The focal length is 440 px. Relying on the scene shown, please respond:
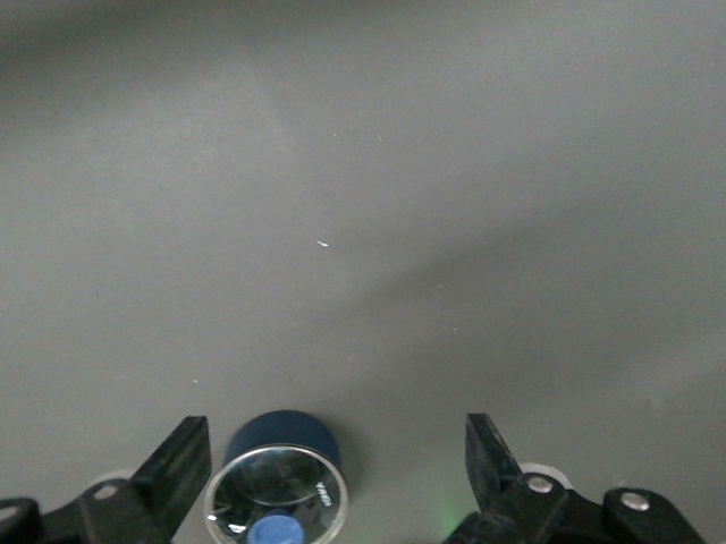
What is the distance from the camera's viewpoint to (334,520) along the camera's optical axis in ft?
1.803

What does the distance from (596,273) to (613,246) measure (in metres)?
0.043

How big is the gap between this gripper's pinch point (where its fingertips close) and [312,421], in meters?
0.457

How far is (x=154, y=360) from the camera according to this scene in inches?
21.93

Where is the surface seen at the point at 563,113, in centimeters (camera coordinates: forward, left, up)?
(54.5, -24.5, 20.3)

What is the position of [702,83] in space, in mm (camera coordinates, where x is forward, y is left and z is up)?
(558, -429, 247)

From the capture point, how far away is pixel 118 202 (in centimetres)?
50.5

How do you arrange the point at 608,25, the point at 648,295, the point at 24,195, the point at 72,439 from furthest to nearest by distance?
the point at 648,295, the point at 72,439, the point at 608,25, the point at 24,195

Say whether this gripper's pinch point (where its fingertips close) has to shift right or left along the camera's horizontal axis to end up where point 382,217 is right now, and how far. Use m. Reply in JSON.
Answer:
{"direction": "right", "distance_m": 0.030}

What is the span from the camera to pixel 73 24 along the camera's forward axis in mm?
457

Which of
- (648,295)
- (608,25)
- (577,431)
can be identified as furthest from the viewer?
(577,431)

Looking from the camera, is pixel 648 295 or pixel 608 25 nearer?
pixel 608 25

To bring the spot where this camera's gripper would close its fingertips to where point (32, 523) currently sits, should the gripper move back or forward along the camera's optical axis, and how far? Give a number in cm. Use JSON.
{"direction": "back", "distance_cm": 6.4}

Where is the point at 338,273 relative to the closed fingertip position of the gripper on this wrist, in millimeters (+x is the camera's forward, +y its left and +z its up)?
(395, 25, 66)

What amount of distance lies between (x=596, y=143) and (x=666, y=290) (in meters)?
0.245

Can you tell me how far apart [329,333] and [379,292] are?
0.278 ft

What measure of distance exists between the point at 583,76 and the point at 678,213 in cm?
23.7

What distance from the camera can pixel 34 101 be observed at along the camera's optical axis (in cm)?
46.9

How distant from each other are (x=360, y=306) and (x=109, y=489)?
46.9 cm

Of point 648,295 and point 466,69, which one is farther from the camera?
point 648,295

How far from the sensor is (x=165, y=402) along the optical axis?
1.878ft

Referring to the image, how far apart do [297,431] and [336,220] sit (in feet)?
0.889

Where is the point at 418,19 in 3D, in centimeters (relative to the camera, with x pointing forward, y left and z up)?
(49.7, -5.8, 29.3)

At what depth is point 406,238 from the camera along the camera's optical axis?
559mm

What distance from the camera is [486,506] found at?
0.415 ft

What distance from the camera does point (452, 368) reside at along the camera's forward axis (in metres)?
0.614

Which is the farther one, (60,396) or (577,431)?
(577,431)
